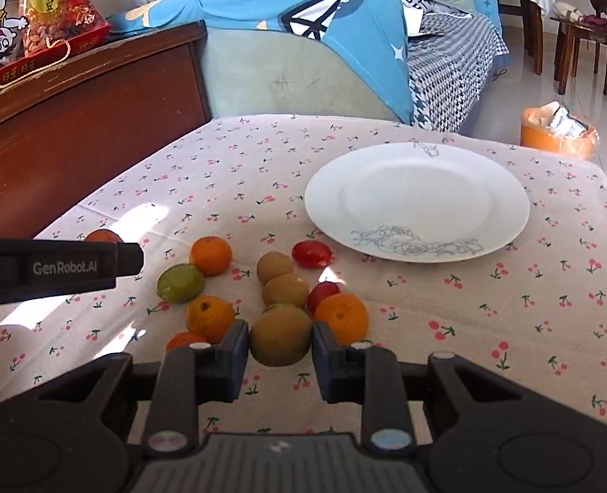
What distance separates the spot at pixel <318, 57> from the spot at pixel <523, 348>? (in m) 0.427 m
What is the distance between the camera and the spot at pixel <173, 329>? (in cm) 25.1 cm
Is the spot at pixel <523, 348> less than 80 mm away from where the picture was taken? Nope
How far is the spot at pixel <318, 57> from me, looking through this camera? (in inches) 18.3 in
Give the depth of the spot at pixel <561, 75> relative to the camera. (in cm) 159.9 cm
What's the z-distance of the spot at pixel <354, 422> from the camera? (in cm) 18.4 cm
